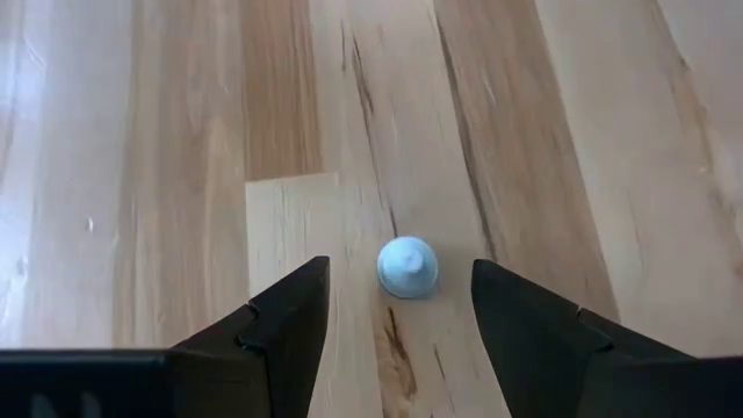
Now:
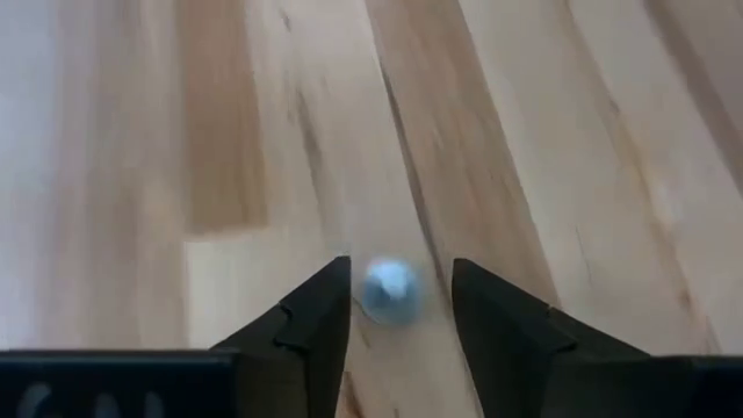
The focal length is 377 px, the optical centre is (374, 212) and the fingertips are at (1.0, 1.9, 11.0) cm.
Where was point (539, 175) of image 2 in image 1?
[593, 136]
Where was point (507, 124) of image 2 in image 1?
[563, 80]
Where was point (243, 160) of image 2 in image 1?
[299, 109]
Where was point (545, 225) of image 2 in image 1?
[595, 187]
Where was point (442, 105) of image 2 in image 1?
[496, 57]
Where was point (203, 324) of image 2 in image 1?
[260, 265]
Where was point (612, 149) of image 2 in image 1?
[674, 111]
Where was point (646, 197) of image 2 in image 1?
[708, 166]
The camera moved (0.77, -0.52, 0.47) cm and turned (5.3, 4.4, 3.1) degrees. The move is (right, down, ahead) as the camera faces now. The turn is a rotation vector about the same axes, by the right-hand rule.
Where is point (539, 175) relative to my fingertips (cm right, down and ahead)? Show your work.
Same point in image 1: (593, 136)
Lens distortion: small, but the parallax is too slight for a reliable depth
Depth ≈ 15.1 cm
Right of the camera = (x - centre x) * depth / focal length = (539 - 374) * 15.1 / 377 = 6.6 cm
Down from the camera = (y - centre y) * depth / focal length = (175 - 212) * 15.1 / 377 = -1.5 cm
Offset = (right, down, depth) - fingertips = (6.6, -1.5, 15.1) - (1.0, 1.9, 11.0) = (5.6, -3.4, 4.1) cm
If I closed now, would that point be between the fingertips? no
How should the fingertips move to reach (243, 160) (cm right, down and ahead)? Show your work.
Same point in image 1: (299, 109)
Lens distortion: small
With the camera's turn undone = (299, 109) rotated by (-5.3, -4.4, -3.1) degrees = (266, 149)
Disparity in x = 266 - 243 = 23 px
Pixels from centre = 266 - 374 = -108 px
Depth = (focal length * move right - pixels from centre * move ahead) / disparity = (377 * 0.77 - (-108) * 0.47) / 23 = (290.29 - (-50.76)) / 23 = 341.05 / 23 = 14.8 cm
Right of the camera = (x - centre x) * depth / focal length = (243 - 374) * 14.8 / 377 = -5.1 cm
Down from the camera = (y - centre y) * depth / focal length = (160 - 212) * 14.8 / 377 = -2.0 cm
Offset = (right, down, depth) - fingertips = (-5.1, -2.0, 14.8) - (1.0, 1.9, 11.0) = (-6.1, -3.9, 3.8) cm
If I closed now, would that point be between the fingertips? no
